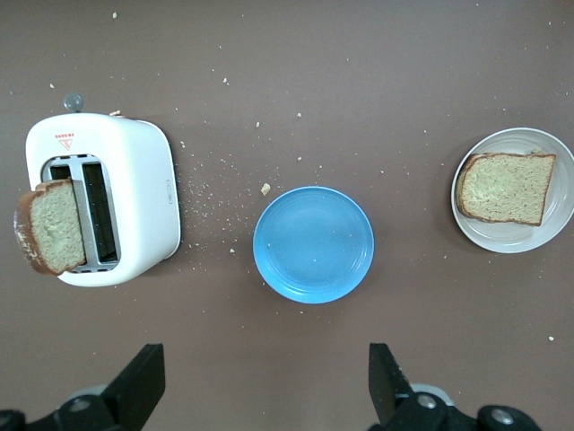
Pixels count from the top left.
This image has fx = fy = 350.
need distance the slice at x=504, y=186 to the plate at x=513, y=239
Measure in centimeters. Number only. 9.3
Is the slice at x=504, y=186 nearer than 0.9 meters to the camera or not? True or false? True.
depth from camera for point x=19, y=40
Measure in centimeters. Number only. 55.8
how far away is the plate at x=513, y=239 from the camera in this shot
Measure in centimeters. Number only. 56.8
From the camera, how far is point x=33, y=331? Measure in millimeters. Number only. 647
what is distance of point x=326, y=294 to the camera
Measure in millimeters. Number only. 591
